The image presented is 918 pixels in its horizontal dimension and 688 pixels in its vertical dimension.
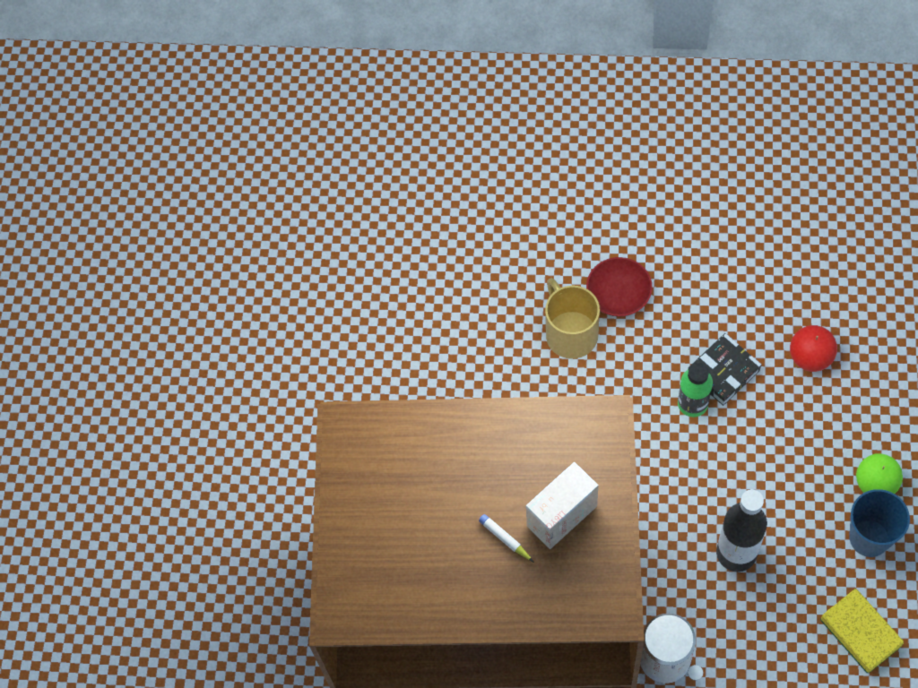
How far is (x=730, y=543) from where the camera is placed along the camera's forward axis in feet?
8.132

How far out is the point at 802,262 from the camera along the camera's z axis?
9.123 ft

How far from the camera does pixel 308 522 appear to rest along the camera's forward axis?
2.641 meters

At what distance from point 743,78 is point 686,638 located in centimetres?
100.3

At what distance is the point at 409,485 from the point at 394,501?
27mm

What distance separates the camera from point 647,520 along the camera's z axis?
2615 millimetres

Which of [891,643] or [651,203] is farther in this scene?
[651,203]

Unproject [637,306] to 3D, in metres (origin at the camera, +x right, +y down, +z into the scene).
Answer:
(0.281, -0.058, 2.747)

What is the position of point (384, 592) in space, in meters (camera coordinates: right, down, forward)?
(-0.091, 0.301, 2.121)

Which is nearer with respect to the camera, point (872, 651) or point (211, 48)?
point (872, 651)

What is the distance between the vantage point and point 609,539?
7.003 feet

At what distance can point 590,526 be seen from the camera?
7.031 ft

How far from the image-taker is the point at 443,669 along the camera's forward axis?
7.559 ft

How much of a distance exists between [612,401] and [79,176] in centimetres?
114.2

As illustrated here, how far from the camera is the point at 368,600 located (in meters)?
2.118

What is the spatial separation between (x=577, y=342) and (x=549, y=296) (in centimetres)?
8.2

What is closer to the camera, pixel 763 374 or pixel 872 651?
pixel 872 651
